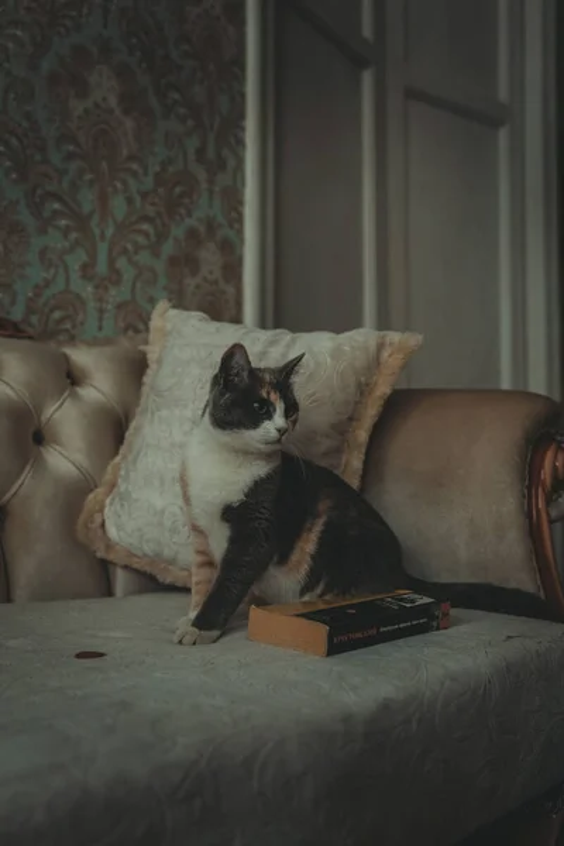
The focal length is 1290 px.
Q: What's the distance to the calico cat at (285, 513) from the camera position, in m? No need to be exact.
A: 1.6
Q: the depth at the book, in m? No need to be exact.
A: 1.4
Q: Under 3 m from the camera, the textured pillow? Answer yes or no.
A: Yes.
